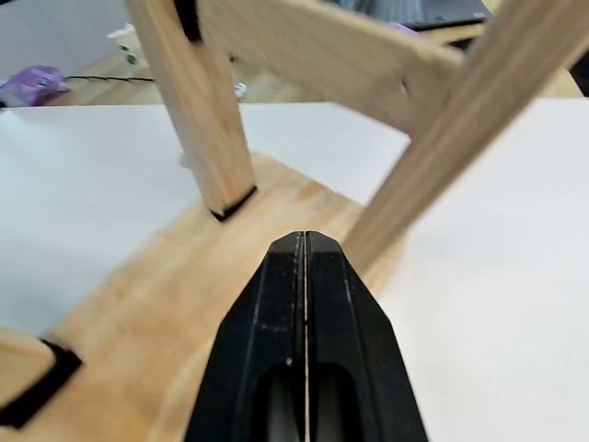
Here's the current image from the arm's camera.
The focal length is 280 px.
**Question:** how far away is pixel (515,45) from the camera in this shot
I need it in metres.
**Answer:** Approx. 0.073m

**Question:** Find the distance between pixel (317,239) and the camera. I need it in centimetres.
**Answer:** Approx. 9.0cm

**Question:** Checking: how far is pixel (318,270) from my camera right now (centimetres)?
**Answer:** Approx. 7.2cm

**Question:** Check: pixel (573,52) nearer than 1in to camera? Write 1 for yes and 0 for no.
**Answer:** 0

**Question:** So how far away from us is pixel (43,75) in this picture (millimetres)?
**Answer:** Approx. 707mm

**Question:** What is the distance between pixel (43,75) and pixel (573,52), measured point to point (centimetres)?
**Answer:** Approx. 103.3cm

